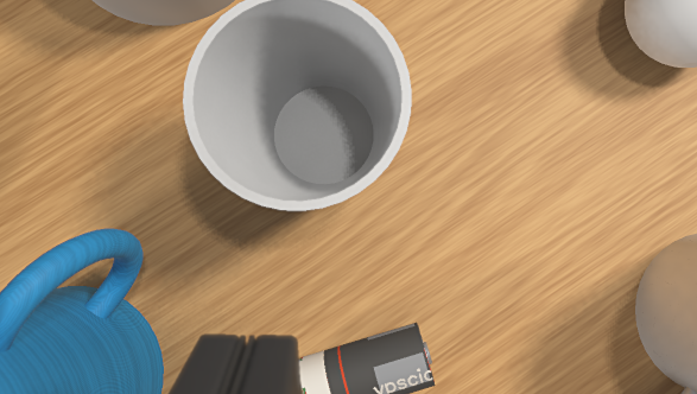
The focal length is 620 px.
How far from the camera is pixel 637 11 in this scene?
240 millimetres

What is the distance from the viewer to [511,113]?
27.2 centimetres

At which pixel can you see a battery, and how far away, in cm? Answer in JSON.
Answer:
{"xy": [366, 372], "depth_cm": 24.5}

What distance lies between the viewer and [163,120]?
28.2cm

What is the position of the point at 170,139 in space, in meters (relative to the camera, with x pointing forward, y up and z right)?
(0.281, 0.025, -0.077)

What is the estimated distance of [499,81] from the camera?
27.3cm

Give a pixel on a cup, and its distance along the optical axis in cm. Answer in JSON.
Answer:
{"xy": [297, 99], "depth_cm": 27.4}

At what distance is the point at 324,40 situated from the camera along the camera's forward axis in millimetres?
226

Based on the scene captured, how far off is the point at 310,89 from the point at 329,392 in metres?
0.13

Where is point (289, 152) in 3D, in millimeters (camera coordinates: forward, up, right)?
(273, 19, -25)

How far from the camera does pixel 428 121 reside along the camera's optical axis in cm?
27.4

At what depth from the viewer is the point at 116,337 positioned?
9.66 inches

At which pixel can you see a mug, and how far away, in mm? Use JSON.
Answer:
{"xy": [43, 374], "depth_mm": 194}

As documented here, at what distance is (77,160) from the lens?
28.3cm
